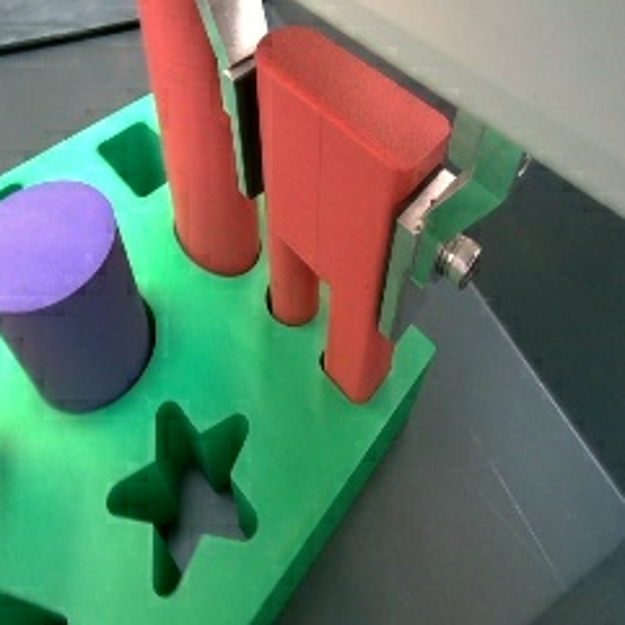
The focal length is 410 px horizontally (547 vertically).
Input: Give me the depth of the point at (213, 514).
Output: The range from the camera to the point at (213, 514) is 0.189 m.
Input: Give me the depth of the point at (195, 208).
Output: The range from the camera to the point at (195, 208) is 0.176 m.
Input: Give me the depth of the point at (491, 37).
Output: The range from the camera to the point at (491, 37) is 0.066 m.
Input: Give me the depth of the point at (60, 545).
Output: The range from the camera to the point at (60, 545) is 0.133 m.
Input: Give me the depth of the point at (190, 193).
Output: The range from the camera to the point at (190, 193) is 0.171 m.
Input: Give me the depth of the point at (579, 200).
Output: The range from the camera to the point at (579, 200) is 0.217 m.
